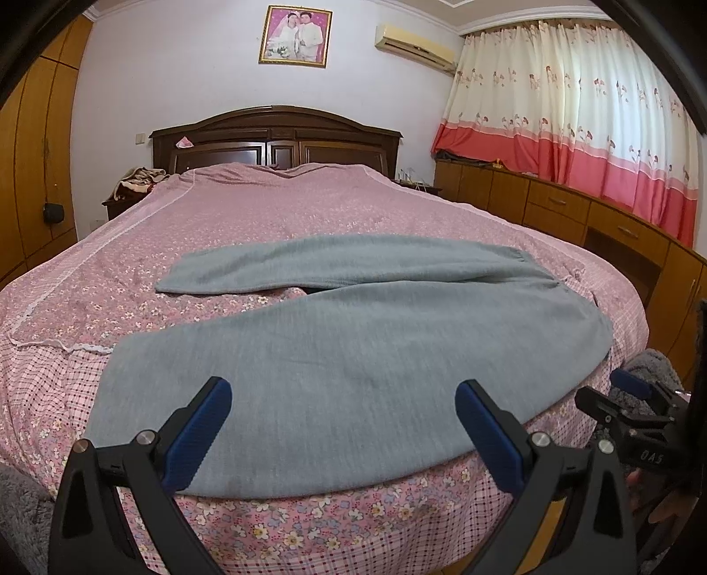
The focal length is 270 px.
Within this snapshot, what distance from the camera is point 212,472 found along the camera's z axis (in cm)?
12.0

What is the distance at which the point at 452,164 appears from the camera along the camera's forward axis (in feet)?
8.034

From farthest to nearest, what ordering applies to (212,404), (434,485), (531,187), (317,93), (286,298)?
(317,93) > (531,187) > (286,298) > (434,485) > (212,404)

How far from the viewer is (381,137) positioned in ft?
7.846

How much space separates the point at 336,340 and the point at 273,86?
2712 mm

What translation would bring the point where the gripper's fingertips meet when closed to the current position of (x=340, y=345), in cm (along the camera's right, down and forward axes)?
(-0.2, 0.0, 9.4)

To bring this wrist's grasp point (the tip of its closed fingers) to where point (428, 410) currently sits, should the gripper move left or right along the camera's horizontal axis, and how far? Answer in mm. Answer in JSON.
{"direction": "right", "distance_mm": 59}

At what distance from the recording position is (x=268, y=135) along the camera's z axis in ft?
6.694

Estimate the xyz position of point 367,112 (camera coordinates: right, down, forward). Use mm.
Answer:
(248, -1925, 2268)

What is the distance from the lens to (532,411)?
0.166 meters

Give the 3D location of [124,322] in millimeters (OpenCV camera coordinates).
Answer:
(-227, 20, 215)

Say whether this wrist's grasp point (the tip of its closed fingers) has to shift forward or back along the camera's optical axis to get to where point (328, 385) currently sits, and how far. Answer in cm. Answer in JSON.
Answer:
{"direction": "forward", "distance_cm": 5.6}

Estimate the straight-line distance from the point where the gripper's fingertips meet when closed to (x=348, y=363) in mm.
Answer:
78

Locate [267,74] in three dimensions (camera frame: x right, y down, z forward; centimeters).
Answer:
(-70.7, -213.5, 180.4)

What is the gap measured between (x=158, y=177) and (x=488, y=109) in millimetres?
3022

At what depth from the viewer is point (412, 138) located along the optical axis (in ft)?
8.290

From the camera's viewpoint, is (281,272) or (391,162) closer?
(281,272)

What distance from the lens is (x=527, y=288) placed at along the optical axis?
0.335 m

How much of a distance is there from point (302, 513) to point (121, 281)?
1.186ft

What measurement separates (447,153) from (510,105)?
3.164ft

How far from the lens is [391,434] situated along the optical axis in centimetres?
15.5

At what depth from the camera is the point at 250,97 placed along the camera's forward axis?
6.174ft

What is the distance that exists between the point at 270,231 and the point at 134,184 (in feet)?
5.817

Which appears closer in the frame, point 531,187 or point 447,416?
point 447,416

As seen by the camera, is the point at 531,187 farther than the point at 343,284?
Yes

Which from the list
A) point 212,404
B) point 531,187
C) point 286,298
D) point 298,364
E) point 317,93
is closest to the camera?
point 212,404

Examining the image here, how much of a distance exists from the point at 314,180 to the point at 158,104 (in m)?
1.917
